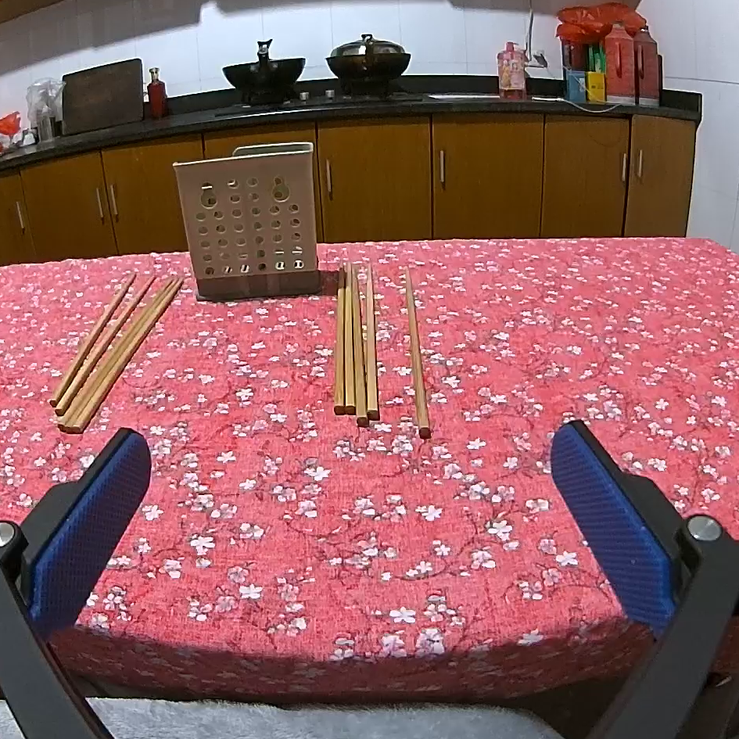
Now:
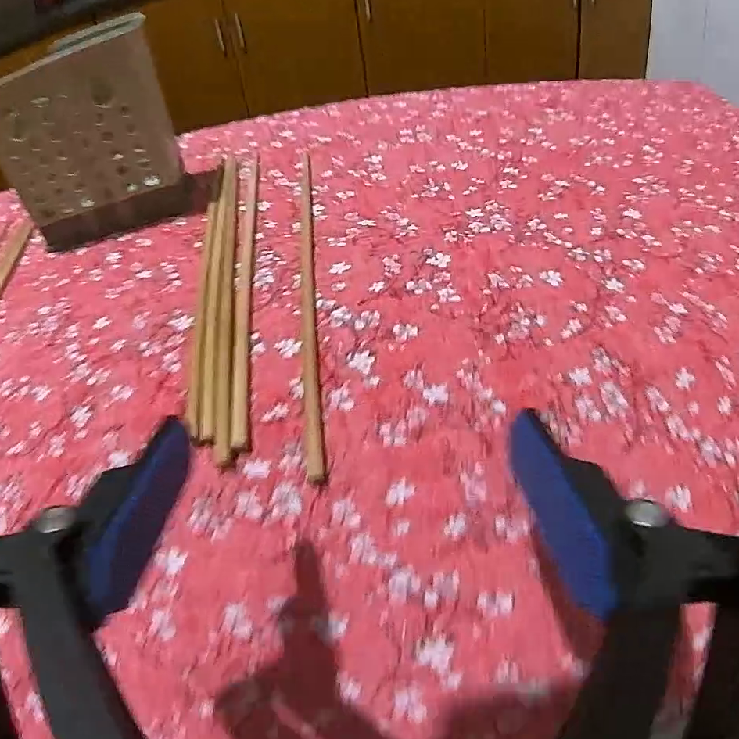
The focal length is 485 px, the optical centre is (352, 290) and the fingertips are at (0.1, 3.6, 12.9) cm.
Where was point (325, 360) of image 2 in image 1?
[427, 379]
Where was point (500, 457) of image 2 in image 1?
[538, 431]
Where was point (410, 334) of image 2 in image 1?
[482, 370]
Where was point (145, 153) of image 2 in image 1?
[300, 244]
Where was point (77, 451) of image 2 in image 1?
[241, 412]
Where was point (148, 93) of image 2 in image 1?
[312, 201]
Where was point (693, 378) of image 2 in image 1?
[668, 405]
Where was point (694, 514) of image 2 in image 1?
[668, 473]
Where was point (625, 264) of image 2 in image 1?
[627, 346]
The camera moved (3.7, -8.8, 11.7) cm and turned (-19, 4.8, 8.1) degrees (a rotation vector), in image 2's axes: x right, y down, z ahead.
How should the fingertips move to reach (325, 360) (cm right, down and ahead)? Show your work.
In image 1: (427, 379)
Lens distortion: small
Corrected for the turn = (427, 379) rotated by (19, -4.8, -8.1) degrees = (386, 209)
Disparity in y = 209 - 360 = -151 px
Pixels from centre = 209 - 290 = -81 px
Depth = (focal length · move down - pixels from centre · move ahead) / disparity = (485 · (-8.8) - (-81) · 11.7) / (-151) = (-4268 - (-947.7)) / (-151) = -3320.3 / (-151) = 22.0 cm
Right of the camera = (x - centre x) · depth / focal length = (325 - 352) · 22.0 / 485 = -1.2 cm
Down from the camera = (y - centre y) · depth / focal length = (360 - 290) · 22.0 / 485 = 3.2 cm
From the fingertips = (right, down, depth) - fingertips = (-1.2, 3.2, 22.0) - (0.1, 3.6, 12.9) = (-1.3, -0.4, 9.1) cm
If I closed now, would that point be between the fingertips? no
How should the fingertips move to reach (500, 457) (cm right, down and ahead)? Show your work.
In image 1: (538, 431)
Lens distortion: large, but it has little effect on this depth
Corrected for the turn = (538, 431) rotated by (19, -4.8, -8.1) degrees = (494, 242)
Disparity in y = 242 - 457 = -215 px
Pixels from centre = 242 - 290 = -48 px
Depth = (focal length · move down - pixels from centre · move ahead) / disparity = (485 · (-8.8) - (-48) · 11.7) / (-215) = (-4268 - (-561.6)) / (-215) = -3706.4 / (-215) = 17.2 cm
Right of the camera ≈ 5.7 cm
Down from the camera ≈ 6.5 cm
From the fingertips = (right, down, depth) - fingertips = (5.7, 6.5, 17.2) - (0.1, 3.6, 12.9) = (5.6, 2.9, 4.3) cm
If I closed now, would that point be between the fingertips? no
